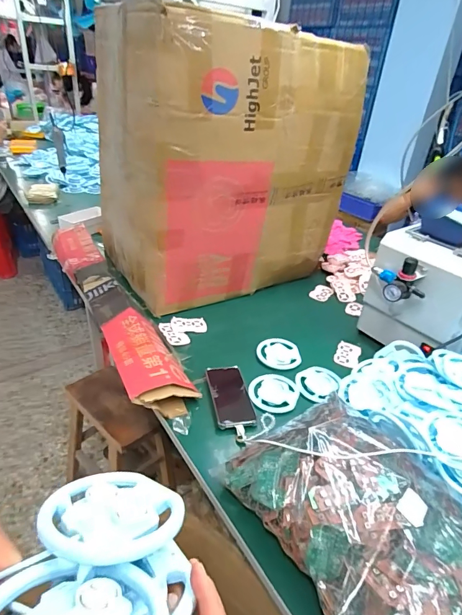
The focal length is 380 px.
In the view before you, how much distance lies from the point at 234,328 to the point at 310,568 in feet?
1.897

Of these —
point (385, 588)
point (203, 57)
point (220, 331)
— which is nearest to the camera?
point (385, 588)

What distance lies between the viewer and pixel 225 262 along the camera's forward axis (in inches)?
39.13

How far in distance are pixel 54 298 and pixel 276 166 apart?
68.92 inches

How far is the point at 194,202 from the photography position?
33.84 inches

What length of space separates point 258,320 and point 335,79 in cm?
61.1

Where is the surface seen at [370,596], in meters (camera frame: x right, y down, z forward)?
(0.164, 0.342, 0.451)

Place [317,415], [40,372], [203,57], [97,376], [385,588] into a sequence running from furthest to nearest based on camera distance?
[40,372]
[97,376]
[203,57]
[317,415]
[385,588]

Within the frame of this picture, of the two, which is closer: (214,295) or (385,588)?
(385,588)

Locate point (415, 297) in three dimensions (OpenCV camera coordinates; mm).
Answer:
(409, -21, 849)

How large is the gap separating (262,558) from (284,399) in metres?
0.297

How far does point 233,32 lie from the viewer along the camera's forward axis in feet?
2.409

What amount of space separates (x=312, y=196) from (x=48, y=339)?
1.573 meters

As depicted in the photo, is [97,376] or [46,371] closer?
[97,376]

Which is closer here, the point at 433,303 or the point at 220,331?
the point at 433,303

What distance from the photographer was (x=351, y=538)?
1.572 feet

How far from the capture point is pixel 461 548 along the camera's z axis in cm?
48.3

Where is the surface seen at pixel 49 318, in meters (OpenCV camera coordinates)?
(-0.996, 0.060, 2.103)

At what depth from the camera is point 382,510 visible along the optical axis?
499 mm

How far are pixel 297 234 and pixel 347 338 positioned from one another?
0.318 meters

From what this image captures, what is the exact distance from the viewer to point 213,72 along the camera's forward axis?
739 millimetres

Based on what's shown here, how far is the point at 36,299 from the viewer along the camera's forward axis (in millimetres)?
2223

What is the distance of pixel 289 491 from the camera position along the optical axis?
532mm
